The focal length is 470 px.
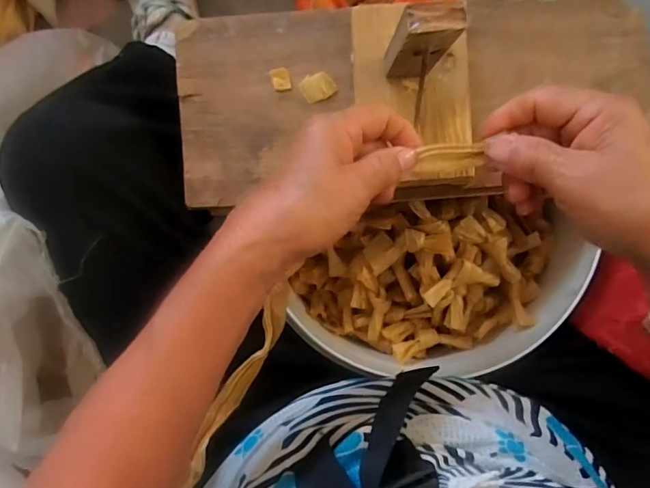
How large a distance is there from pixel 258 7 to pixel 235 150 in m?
0.446

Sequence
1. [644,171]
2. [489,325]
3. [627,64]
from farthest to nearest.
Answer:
[489,325] > [627,64] > [644,171]

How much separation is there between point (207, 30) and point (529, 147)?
0.275 metres

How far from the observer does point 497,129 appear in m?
0.288

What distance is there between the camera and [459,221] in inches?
17.17

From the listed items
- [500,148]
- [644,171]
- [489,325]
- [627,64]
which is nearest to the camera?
[644,171]

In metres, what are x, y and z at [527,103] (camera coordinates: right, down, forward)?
(0.118, -0.082, 0.275)

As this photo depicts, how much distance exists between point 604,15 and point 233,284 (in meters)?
0.378

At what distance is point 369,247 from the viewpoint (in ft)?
1.477

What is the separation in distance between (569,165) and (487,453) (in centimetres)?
18.4

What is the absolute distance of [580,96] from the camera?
25.9 cm

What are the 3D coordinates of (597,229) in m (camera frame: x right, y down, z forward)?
(0.147, -0.008, 0.255)

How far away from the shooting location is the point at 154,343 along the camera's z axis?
0.836ft

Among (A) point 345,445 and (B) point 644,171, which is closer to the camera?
(B) point 644,171

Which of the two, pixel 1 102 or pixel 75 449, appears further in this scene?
pixel 1 102

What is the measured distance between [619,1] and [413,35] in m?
0.241

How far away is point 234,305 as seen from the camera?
0.255m

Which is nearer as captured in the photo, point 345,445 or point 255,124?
point 345,445

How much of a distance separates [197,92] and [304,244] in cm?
20.8

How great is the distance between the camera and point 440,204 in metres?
0.438

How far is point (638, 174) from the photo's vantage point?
9.27 inches

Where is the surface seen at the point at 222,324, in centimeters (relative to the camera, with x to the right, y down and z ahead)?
(-5.5, 4.3, 25.5)

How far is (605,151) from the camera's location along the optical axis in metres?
0.246
